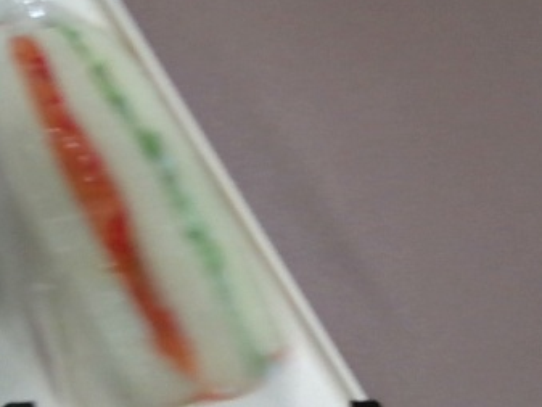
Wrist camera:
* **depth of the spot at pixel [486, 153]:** 276 millimeters
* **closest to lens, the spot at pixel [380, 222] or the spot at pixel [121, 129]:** the spot at pixel [121, 129]
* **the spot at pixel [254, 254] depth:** 251 millimeters
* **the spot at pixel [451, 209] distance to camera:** 273 millimeters
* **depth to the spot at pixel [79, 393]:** 231 millimeters
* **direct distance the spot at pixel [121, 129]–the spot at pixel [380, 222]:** 115 millimeters
